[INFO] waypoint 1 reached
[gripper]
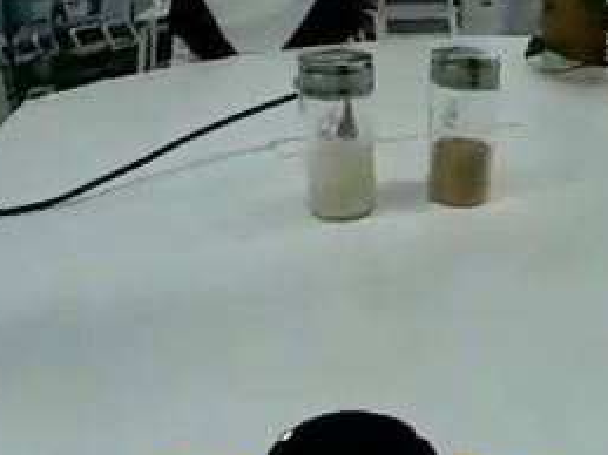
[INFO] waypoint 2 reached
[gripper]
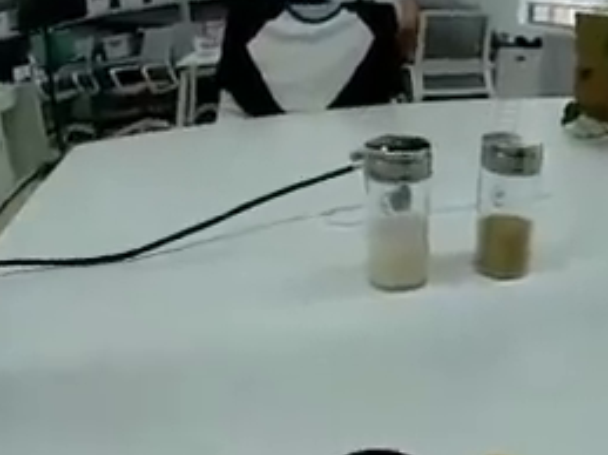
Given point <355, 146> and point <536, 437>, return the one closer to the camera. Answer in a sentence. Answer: The nearer one is point <536, 437>.
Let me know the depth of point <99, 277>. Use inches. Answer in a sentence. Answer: Point <99, 277> sits about 18.7 inches away.
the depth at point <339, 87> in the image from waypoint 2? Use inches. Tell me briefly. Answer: Roughly 46.0 inches.
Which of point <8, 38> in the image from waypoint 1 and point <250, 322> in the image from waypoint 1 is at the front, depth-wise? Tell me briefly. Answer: Going with point <250, 322> in the image from waypoint 1.
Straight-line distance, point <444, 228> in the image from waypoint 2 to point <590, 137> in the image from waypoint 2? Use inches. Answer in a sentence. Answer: It comes to 21.7 inches.
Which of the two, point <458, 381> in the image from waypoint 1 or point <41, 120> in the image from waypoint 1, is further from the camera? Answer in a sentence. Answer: Point <41, 120> in the image from waypoint 1 is more distant.
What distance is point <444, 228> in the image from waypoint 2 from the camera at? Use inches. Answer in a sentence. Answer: That's 20.4 inches.
